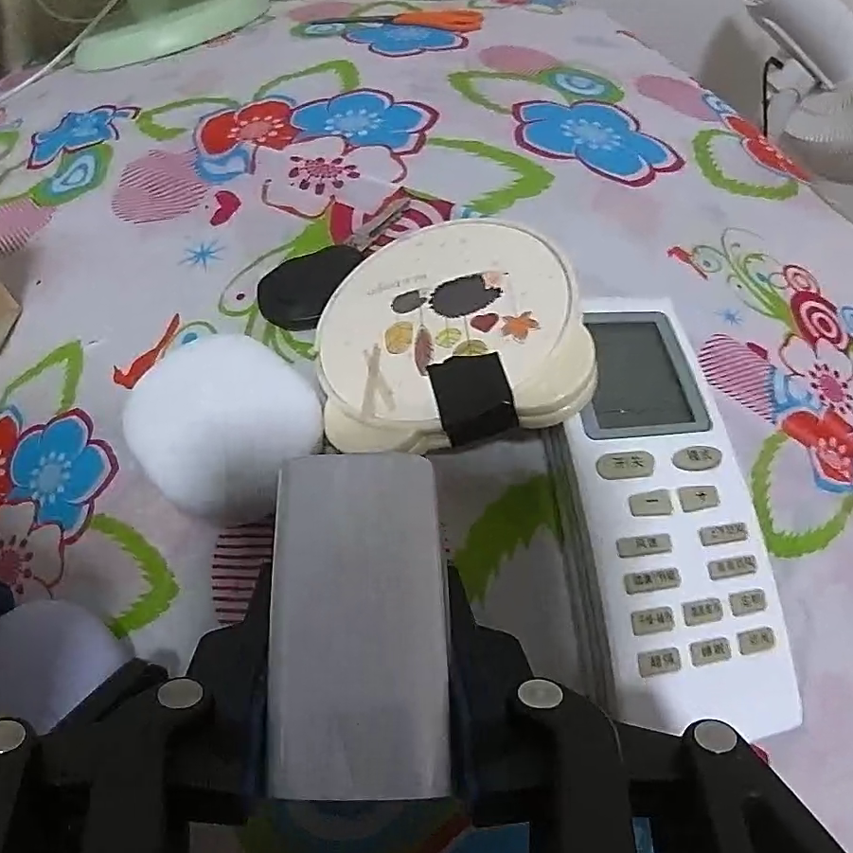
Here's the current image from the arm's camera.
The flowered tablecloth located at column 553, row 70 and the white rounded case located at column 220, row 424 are 29 cm apart.
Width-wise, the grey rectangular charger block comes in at 3 cm.
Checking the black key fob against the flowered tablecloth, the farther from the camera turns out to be the flowered tablecloth.
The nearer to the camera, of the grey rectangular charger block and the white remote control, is the grey rectangular charger block.
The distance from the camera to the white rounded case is 14 cm.
